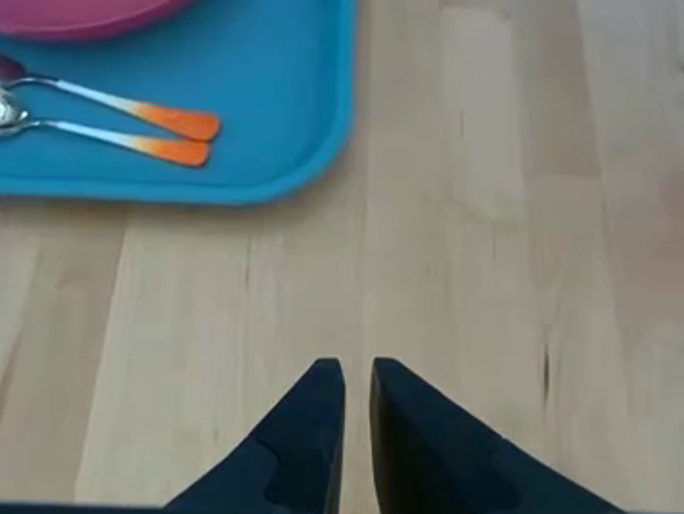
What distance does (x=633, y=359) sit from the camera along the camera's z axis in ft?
1.139

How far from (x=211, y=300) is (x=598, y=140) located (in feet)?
0.857

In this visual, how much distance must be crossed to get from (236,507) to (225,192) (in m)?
0.303

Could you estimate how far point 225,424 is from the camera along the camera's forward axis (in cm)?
31.6

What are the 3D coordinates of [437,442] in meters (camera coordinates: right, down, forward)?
(0.011, 0.022, 0.073)

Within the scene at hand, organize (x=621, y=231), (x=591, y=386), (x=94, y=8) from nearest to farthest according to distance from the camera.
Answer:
1. (x=591, y=386)
2. (x=621, y=231)
3. (x=94, y=8)

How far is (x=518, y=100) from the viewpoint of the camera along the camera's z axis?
41.5 cm

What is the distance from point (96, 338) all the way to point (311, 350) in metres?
0.118

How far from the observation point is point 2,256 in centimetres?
34.5

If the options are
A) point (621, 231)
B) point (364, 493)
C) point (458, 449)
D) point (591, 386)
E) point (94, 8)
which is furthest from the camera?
point (94, 8)

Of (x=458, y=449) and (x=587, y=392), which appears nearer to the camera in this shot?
(x=458, y=449)

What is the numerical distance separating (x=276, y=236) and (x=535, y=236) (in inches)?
5.98

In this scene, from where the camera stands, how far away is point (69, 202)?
0.362 m

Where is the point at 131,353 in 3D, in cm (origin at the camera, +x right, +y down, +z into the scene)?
(-11.5, 5.3, 32.8)

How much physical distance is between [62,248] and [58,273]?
0.051ft

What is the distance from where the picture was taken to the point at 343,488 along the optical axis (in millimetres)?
308

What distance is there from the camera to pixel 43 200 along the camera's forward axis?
0.361m

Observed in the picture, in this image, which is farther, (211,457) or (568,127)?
(568,127)

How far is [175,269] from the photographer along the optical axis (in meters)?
0.350

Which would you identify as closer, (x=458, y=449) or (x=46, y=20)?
(x=458, y=449)

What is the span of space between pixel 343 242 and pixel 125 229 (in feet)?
0.422

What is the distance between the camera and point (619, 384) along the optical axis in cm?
34.1

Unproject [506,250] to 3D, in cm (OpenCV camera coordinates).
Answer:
(9.5, -0.4, 36.9)
